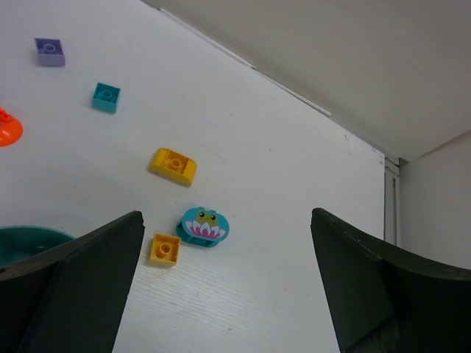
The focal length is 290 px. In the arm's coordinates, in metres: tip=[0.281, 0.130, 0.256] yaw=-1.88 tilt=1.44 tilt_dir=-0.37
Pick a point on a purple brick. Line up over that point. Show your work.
Purple brick: at (49, 48)
Where the gripper would land: (152, 295)
Gap right in the image ≈ -0.193 m
Gap up in the image ≈ 0.310 m
Image right, in the arm's axes = (cos(yaw), sin(yaw)) = (cos(-1.88), sin(-1.88)) = (-0.304, -0.953)
Image up, in the arm's axes = (-sin(yaw), cos(yaw)) = (0.953, -0.304)
Move = gap right · image right + gap up · image up = -0.193 · (-0.304, -0.953) + 0.310 · (0.953, -0.304) = (0.354, 0.090) m
Goal = tip + move = (0.281, 0.130) + (0.354, 0.090) = (0.635, 0.220) m
Length of the move = √(0.354² + 0.090²) = 0.365 m
Lined up before moving (within 0.02 m)? 0.365 ≥ 0.02, so no
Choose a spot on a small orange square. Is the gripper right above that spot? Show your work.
Small orange square: at (165, 245)
Where the gripper would land: (152, 295)
Gap right in the image ≈ 0.006 m
Gap up in the image ≈ 0.053 m
Image right, in the arm's axes = (cos(yaw), sin(yaw)) = (cos(-1.88), sin(-1.88)) = (-0.304, -0.953)
Image up, in the arm's axes = (-sin(yaw), cos(yaw)) = (0.953, -0.304)
Move = gap right · image right + gap up · image up = 0.006 · (-0.304, -0.953) + 0.053 · (0.953, -0.304) = (0.049, -0.022) m
Goal = tip + move = (0.281, 0.130) + (0.049, -0.022) = (0.330, 0.108) m
Length of the move = √(0.049² + (-0.022)²) = 0.054 m
Lined up (within 0.02 m)? 0.054 ≥ 0.02, so no
